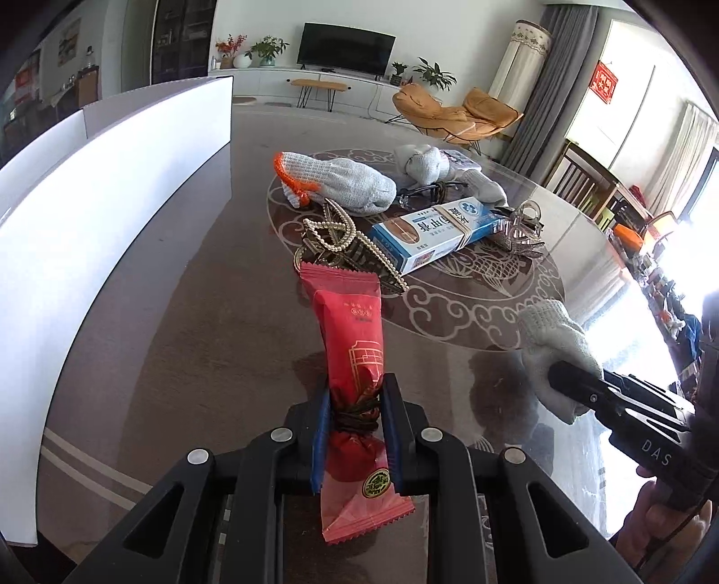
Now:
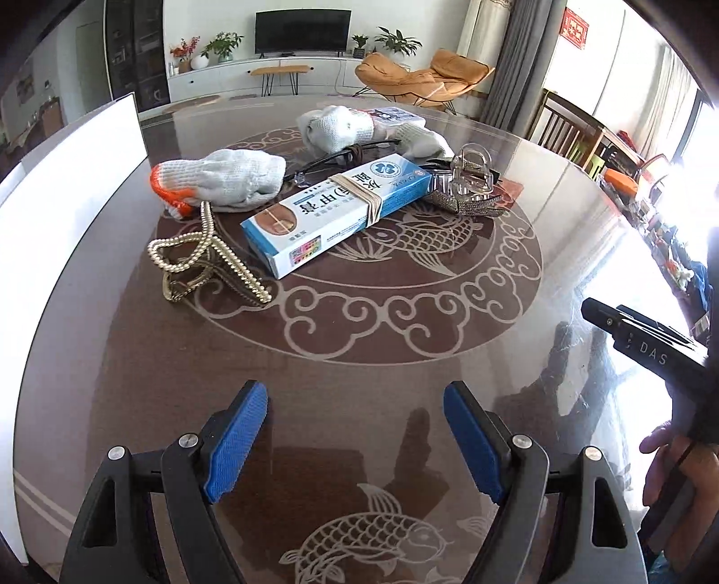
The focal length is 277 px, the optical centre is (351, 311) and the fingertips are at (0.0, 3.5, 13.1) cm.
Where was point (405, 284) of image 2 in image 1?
[482, 297]
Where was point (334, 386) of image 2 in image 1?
[449, 360]
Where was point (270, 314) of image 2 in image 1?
[393, 302]
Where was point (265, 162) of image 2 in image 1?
[382, 180]
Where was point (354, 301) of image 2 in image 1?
[453, 303]
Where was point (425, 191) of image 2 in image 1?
[492, 230]
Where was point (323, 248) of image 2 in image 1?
[430, 260]
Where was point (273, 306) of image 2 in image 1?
[398, 296]
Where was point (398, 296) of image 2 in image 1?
[480, 304]
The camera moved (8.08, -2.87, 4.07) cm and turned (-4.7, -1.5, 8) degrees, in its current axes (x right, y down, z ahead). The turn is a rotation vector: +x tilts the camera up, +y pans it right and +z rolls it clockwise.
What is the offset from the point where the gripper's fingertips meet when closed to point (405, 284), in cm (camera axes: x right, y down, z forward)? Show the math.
Match in image 1: (482, 297)
Lens distortion: too large to triangulate
Estimated depth ≈ 17.4 cm
Right of the camera = (x − centre x) × depth ÷ focal length = (405 − 351) × 17.4 ÷ 277 = 3.4 cm
Down from the camera = (y − centre y) × depth ÷ focal length = (284 − 311) × 17.4 ÷ 277 = -1.7 cm
Offset = (right, down, depth) − fingertips = (3.4, -1.7, 17.4) − (0.0, 3.5, 13.1) = (3.4, -5.2, 4.3) cm
Would the fingertips close on that exact spot? no
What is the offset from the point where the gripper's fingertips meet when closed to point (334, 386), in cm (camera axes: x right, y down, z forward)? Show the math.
Match in image 1: (449, 360)
Lens distortion: small
Without the rotation = (449, 360) rotated by (4.7, 1.5, -8) degrees = (461, 323)
Shift in x = 461 − 334 = 127 px
Pixels from centre = 461 − 351 = 110 px
Depth = (focal length × move right − pixels from centre × move ahead) ÷ shift = (277 × 8.08 − 110 × 4.07) ÷ 127 = (2238.16 − 447.7) ÷ 127 = 1790.46 ÷ 127 = 14.1 cm
Right of the camera = (x − centre x) × depth ÷ focal length = (334 − 351) × 14.1 ÷ 277 = -0.9 cm
Down from the camera = (y − centre y) × depth ÷ focal length = (386 − 311) × 14.1 ÷ 277 = 3.8 cm
Offset = (right, down, depth) − fingertips = (-0.9, 3.8, 14.1) − (0.0, 3.5, 13.1) = (-0.9, 0.3, 1.0) cm
Would the fingertips close on that exact spot? maybe
